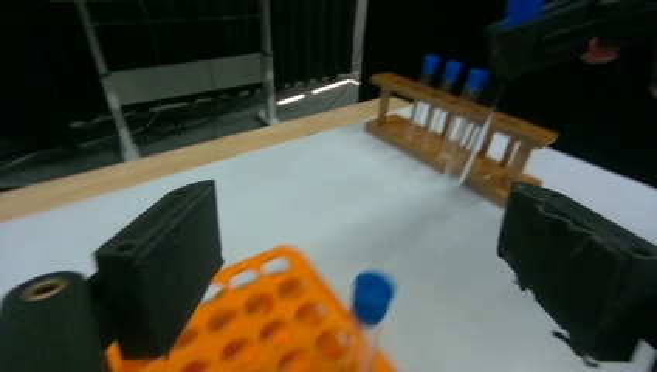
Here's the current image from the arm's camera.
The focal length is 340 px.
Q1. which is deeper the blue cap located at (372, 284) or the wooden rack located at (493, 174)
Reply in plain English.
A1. The wooden rack is further.

